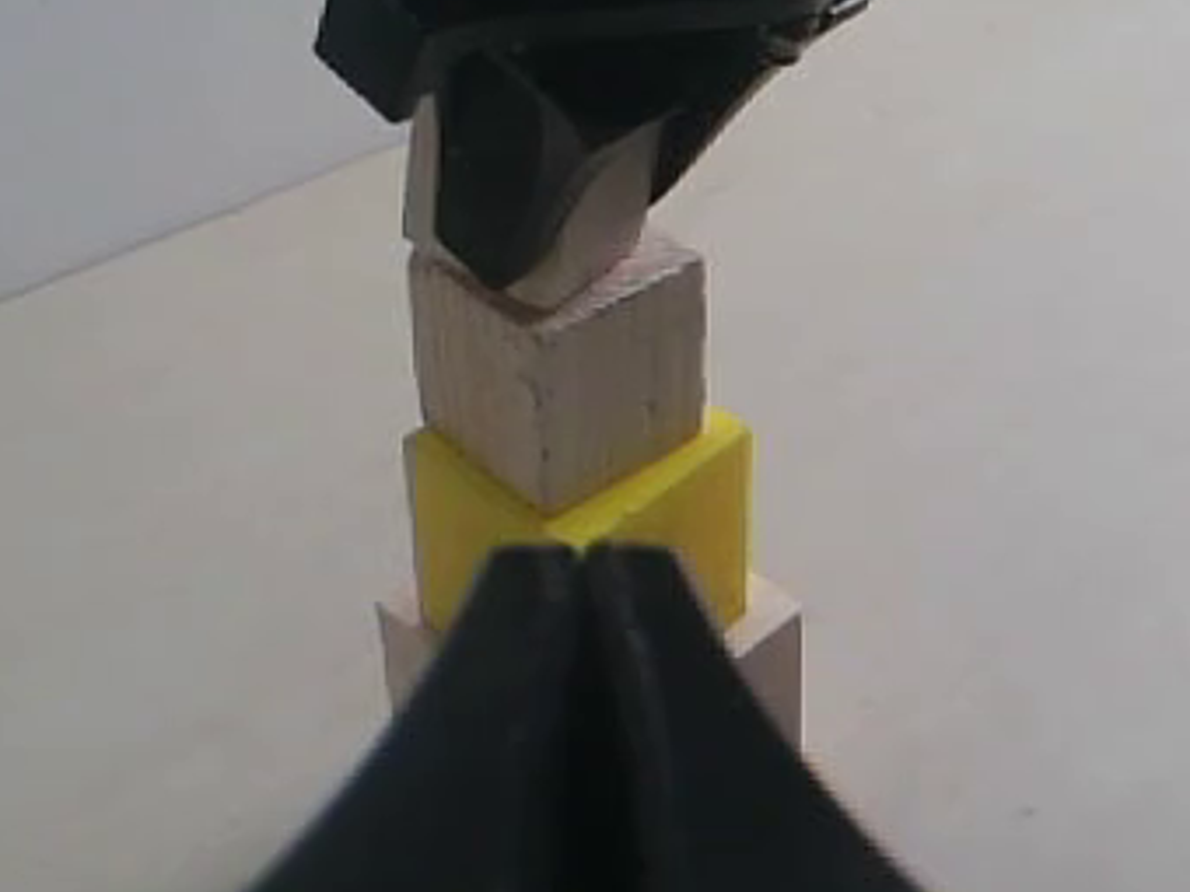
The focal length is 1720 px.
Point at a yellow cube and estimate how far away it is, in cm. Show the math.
Pixel: (680, 505)
Edges: (414, 519), (747, 519)
Apparent size = 747 − 414 = 333 px
Actual size ≈ 8.2 cm
Distance from the camera = focal length × actual size ÷ apparent size = 1720 × 8.2 ÷ 333 = 42.4 cm
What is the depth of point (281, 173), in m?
0.811
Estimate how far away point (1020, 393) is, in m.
0.652
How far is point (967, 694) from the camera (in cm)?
52.3
